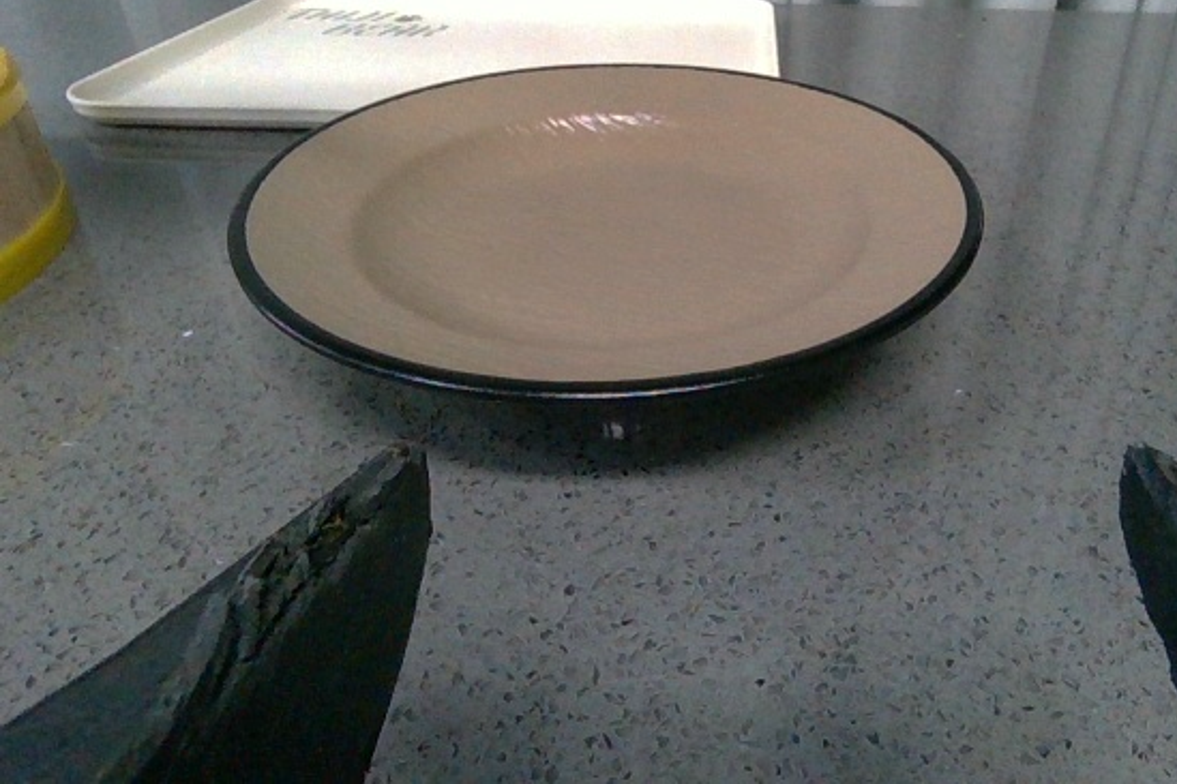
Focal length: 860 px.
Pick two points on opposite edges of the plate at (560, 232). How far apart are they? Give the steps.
True span ≈ 21.0 cm
Opposite edges: (230, 245), (979, 216)
Span in pixels = √((979 − 230)² + (245 − 216)²) = 750 px
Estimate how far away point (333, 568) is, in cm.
7.7
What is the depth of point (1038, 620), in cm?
18.6
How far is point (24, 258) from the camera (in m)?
0.305
